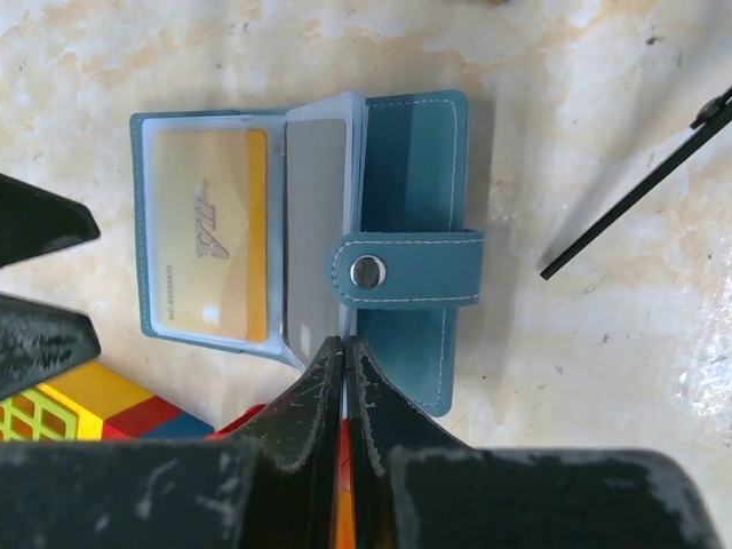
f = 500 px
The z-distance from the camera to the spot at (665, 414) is 15.8 cm.
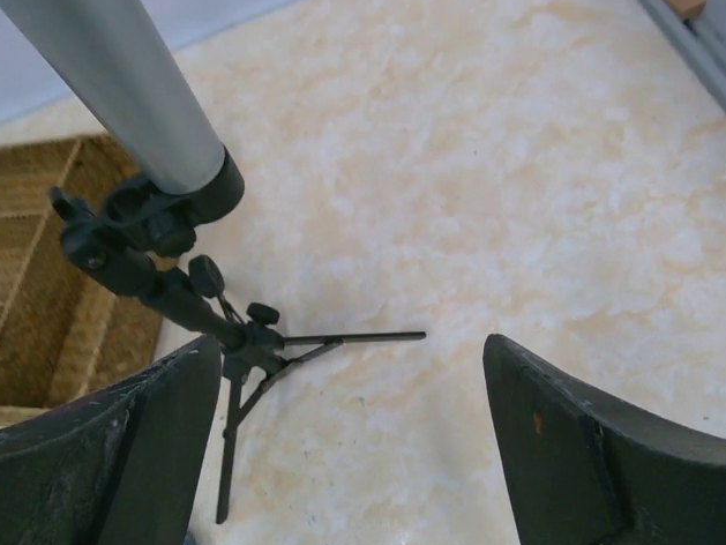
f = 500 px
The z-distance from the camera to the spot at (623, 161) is 37.1 cm.
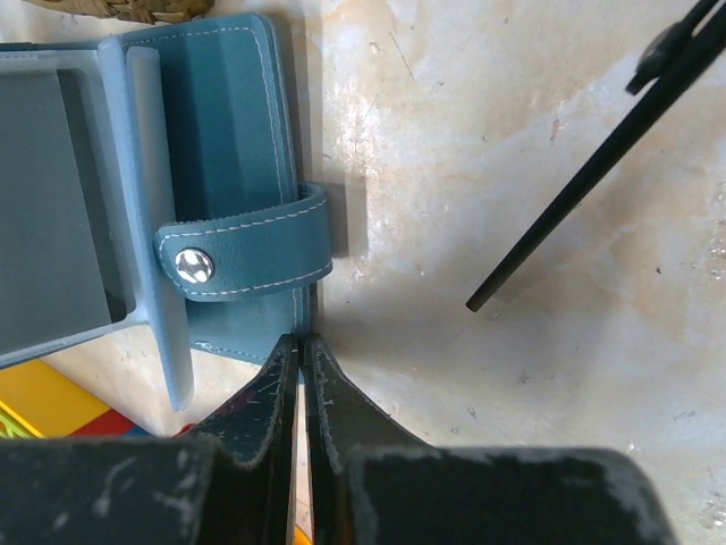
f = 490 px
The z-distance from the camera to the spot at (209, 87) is 12.4 cm.
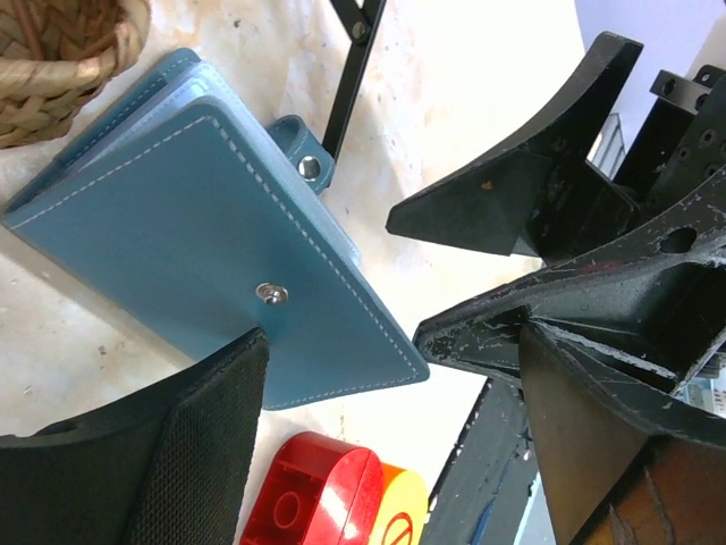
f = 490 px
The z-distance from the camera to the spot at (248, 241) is 12.3 cm.
